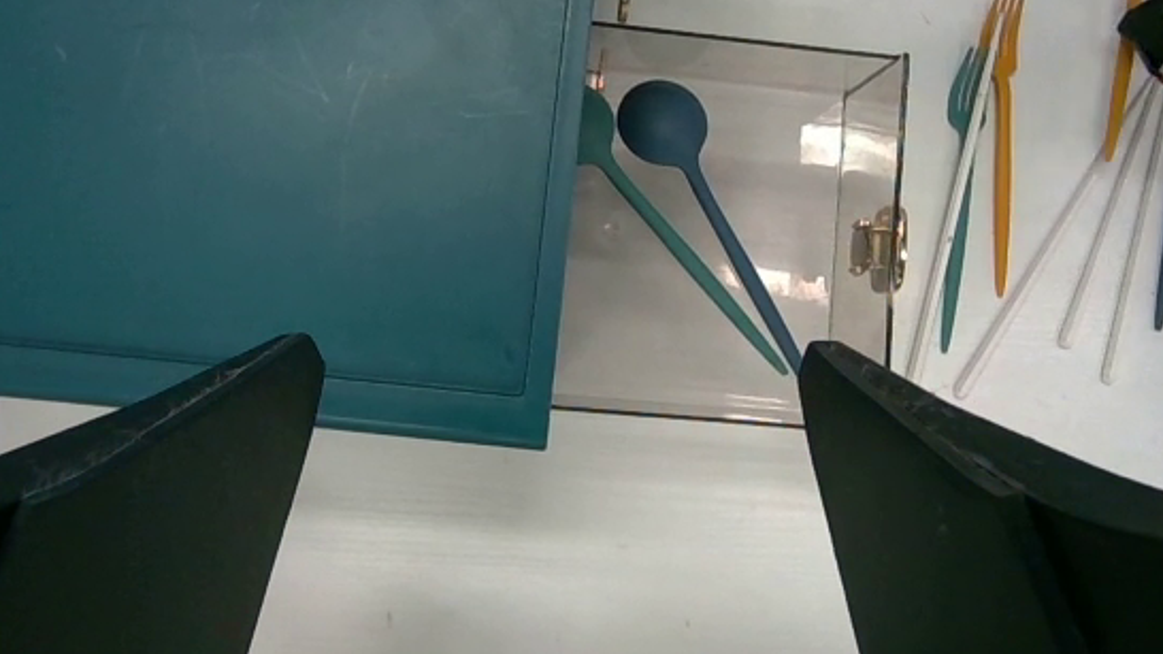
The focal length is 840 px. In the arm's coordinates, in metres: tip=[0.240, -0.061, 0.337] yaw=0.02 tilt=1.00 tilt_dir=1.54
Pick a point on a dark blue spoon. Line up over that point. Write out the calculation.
Dark blue spoon: pixel (663, 124)
Where the gripper would land: (548, 354)
Gap right in the picture ≈ 0.054 m
Gap up in the picture ≈ 0.105 m
Picture right, in the arm's axes = (cos(yaw), sin(yaw)) = (cos(0.02), sin(0.02)) = (1.000, 0.020)
Picture up, in the arm's axes = (-sin(yaw), cos(yaw)) = (-0.020, 1.000)
Move = gap right · picture right + gap up · picture up = 0.054 · (1.000, 0.020) + 0.105 · (-0.020, 1.000) = (0.052, 0.106) m
Goal = tip + move = (0.240, -0.061) + (0.052, 0.106) = (0.292, 0.045) m
Distance to move = √(0.052² + 0.106²) = 0.118 m
Lined up before moving (within 0.02 m)? 0.118 ≥ 0.02, so no
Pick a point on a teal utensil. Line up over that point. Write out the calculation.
Teal utensil: pixel (689, 263)
Where the gripper would land: (548, 354)
Gap right in the picture ≈ 0.068 m
Gap up in the picture ≈ 0.043 m
Picture right, in the arm's axes = (cos(yaw), sin(yaw)) = (cos(0.02), sin(0.02)) = (1.000, 0.020)
Picture up, in the arm's axes = (-sin(yaw), cos(yaw)) = (-0.020, 1.000)
Move = gap right · picture right + gap up · picture up = 0.068 · (1.000, 0.020) + 0.043 · (-0.020, 1.000) = (0.067, 0.044) m
Goal = tip + move = (0.240, -0.061) + (0.067, 0.044) = (0.307, -0.017) m
Distance to move = √(0.067² + 0.044²) = 0.080 m
Lined up before moving (within 0.02 m)? 0.080 ≥ 0.02, so no
